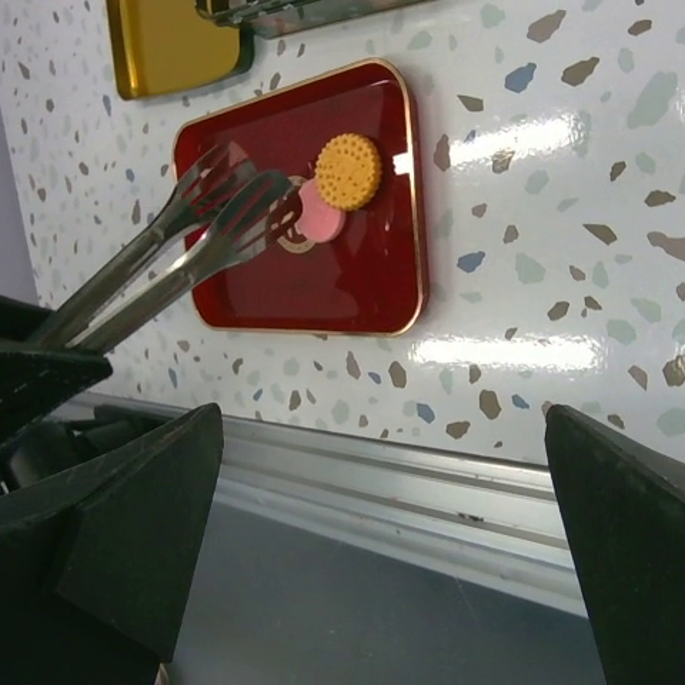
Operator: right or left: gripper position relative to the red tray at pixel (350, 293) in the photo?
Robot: right
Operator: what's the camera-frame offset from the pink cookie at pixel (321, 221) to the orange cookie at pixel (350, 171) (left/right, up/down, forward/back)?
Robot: 0.022 metres right, 0.025 metres up, 0.032 metres back
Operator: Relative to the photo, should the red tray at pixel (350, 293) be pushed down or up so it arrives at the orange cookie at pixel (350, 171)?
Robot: up
